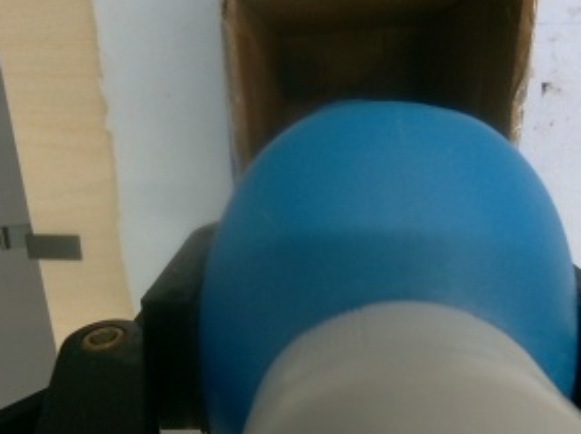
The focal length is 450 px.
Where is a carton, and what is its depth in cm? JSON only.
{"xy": [416, 38], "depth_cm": 29.3}
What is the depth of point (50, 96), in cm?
33.3
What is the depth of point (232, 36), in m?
0.14
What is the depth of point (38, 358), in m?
1.14
